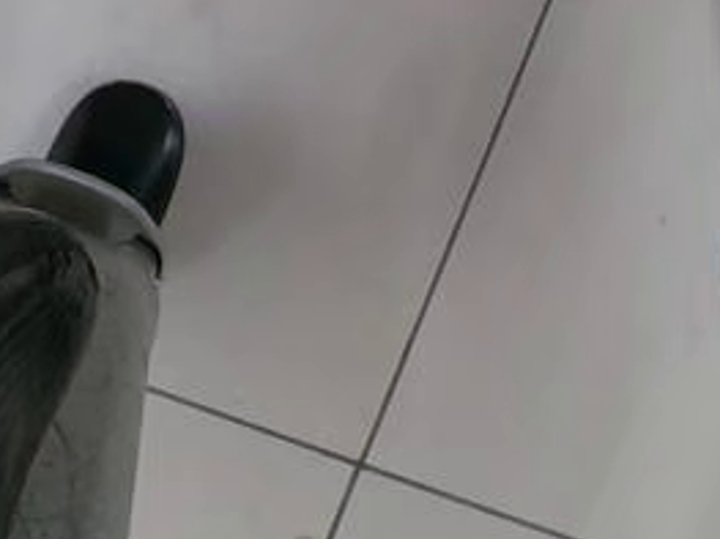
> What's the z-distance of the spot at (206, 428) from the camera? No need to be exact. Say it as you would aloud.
Sixty-six centimetres.
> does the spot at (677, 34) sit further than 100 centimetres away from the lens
No.
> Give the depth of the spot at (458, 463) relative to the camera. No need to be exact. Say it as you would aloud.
Sixty-seven centimetres.
